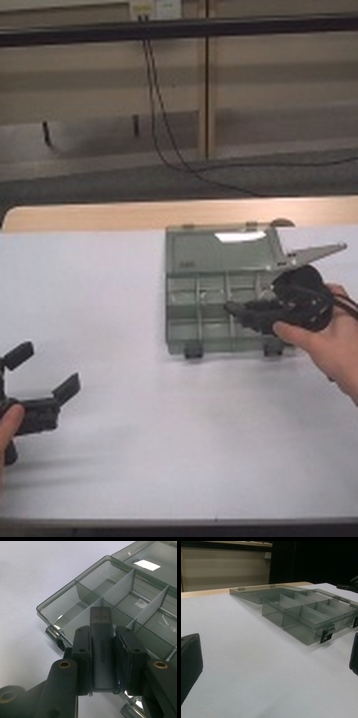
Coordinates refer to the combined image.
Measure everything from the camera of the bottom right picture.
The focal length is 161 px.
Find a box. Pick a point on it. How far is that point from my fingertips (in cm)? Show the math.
Where the fingertips would meet: at (272, 640), depth: about 11.4 cm
Box: at (294, 620), depth: about 26.3 cm
Ahead = object depth - fingertip depth = 26.3 - 11.4 = 14.9 cm
Right of the fingertips: about 4.9 cm
Down from the fingertips: about -2.3 cm
Distance = sqrt(ahead^2 + right^2 + down^2) = sqrt(14.9^2 + 4.9^2 + (-2.3)^2) = 15.9 cm
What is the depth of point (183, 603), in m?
0.343
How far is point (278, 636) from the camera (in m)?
0.277
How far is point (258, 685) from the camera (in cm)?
18.3
